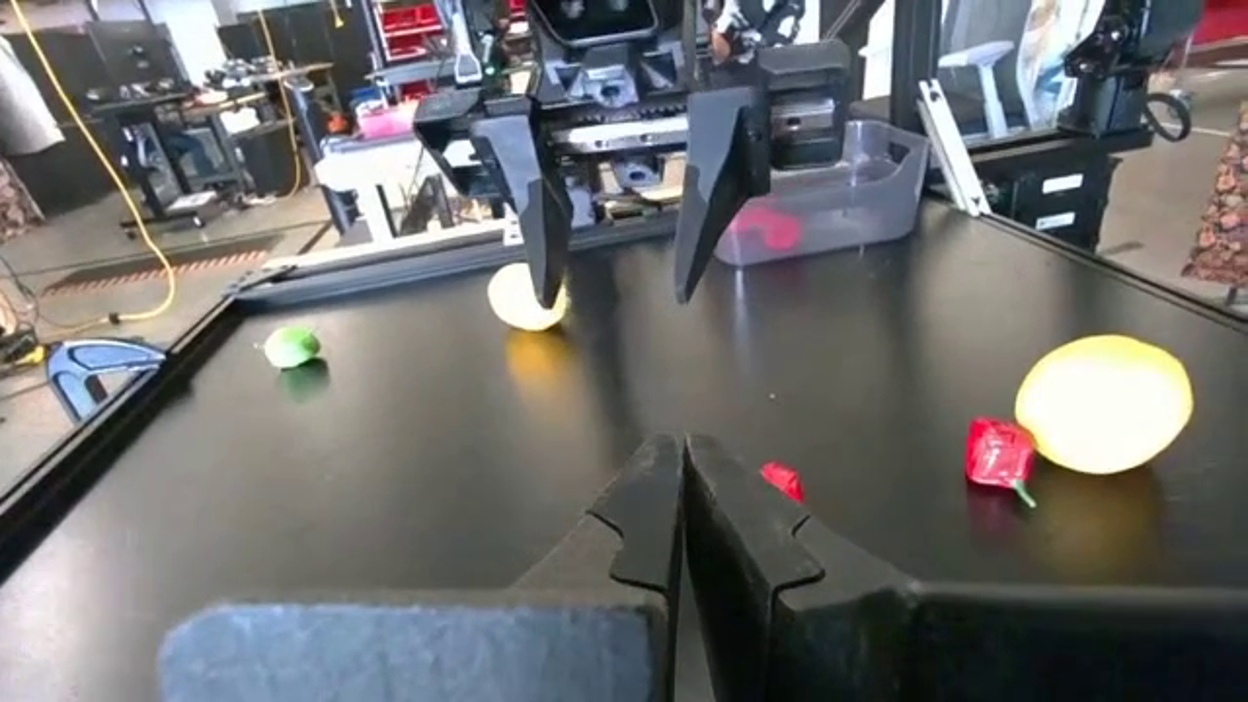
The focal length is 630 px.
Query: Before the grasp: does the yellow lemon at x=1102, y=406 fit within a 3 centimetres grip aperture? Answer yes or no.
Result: No.
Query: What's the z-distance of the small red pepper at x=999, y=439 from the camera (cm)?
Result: 27.7
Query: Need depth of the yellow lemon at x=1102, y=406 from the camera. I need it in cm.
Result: 26.5
